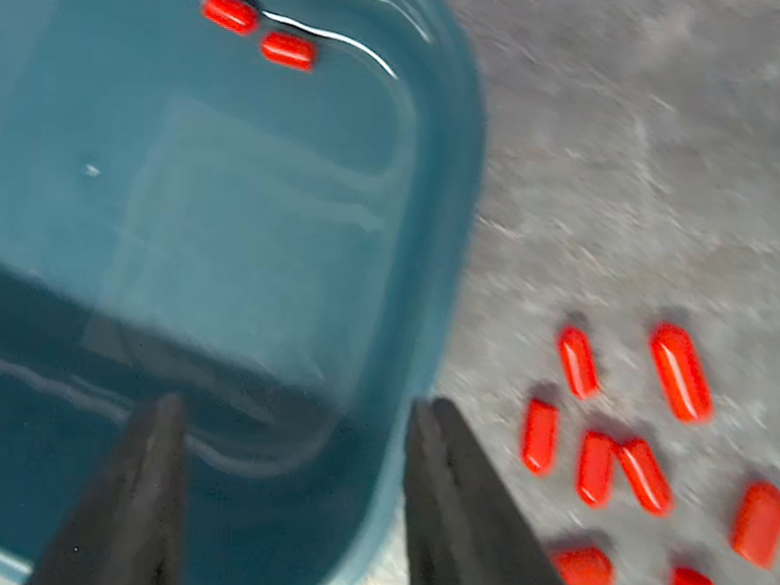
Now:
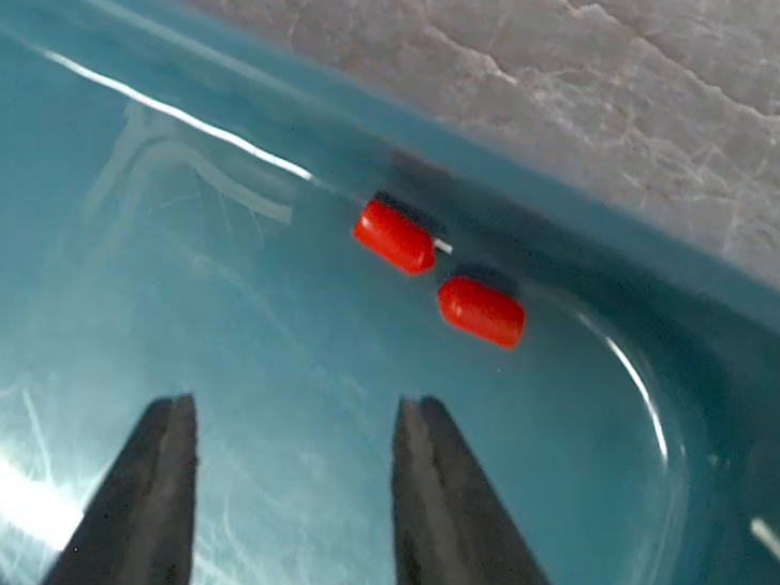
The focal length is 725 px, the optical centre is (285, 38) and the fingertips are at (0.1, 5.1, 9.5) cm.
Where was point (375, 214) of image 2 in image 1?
[216, 0]
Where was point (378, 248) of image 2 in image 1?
[219, 19]
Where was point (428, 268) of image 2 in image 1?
[252, 28]
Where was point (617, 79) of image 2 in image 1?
out of view
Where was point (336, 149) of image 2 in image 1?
out of view
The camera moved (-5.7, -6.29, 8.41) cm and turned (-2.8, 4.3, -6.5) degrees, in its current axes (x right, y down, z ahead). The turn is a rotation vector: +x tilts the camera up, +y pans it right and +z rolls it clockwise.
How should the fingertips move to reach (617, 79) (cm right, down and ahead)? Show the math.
Same point in image 1: out of view, so can't triangulate
Estimated depth ≈ 16.8 cm
Right of the camera = (x − centre x) × depth / focal length = (617 − 285) × 16.8 / 725 = 7.7 cm
Down from the camera = (y − centre y) × depth / focal length = (79 − 38) × 16.8 / 725 = 1.0 cm
Offset = (right, down, depth) − fingertips = (7.7, 1.0, 16.8) − (0.1, 5.1, 9.5) = (7.6, -4.1, 7.3) cm
Between the fingers? no
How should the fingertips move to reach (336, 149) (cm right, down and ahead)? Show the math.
Same point in image 1: out of view, so can't triangulate
Estimated depth ≈ 16.0 cm
Right of the camera ≈ 1.1 cm
Down from the camera ≈ 2.3 cm
Offset = (right, down, depth) − fingertips = (1.1, 2.3, 16.0) − (0.1, 5.1, 9.5) = (1.0, -2.8, 6.5) cm
Between the fingers? no
